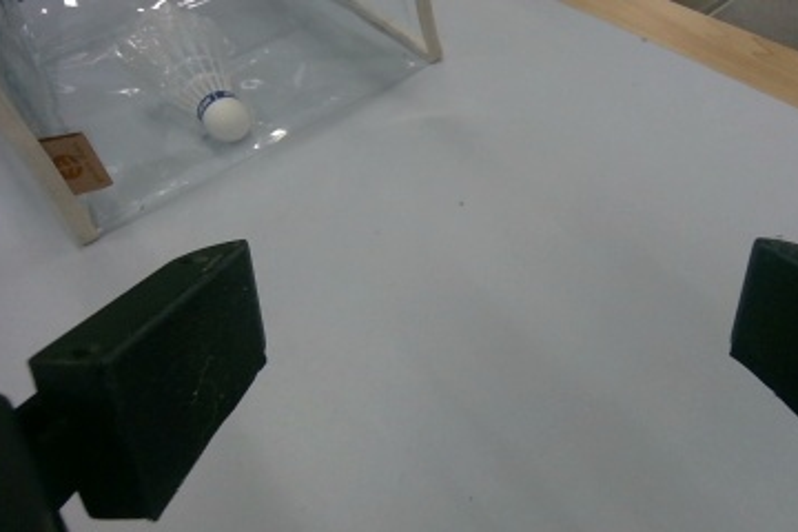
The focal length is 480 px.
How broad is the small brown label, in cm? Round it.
2 cm

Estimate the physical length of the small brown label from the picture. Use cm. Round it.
3 cm

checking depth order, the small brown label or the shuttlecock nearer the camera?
the small brown label

